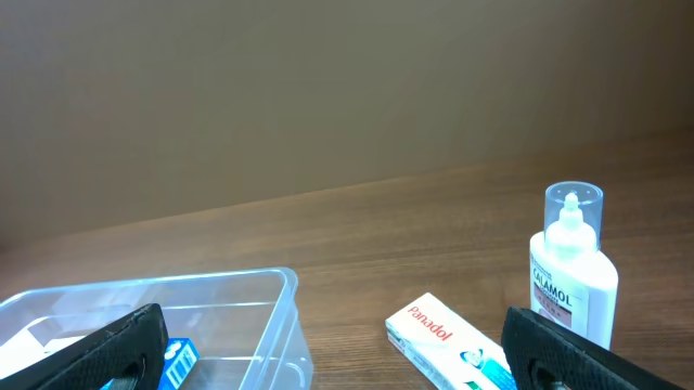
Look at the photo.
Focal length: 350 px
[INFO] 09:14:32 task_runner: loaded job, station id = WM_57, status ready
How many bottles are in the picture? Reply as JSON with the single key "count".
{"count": 1}
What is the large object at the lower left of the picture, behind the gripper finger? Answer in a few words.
A clear plastic bin
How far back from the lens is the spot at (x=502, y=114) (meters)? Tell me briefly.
That's 0.558 m.
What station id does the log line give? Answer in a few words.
WM_57
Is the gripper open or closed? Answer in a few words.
It is open
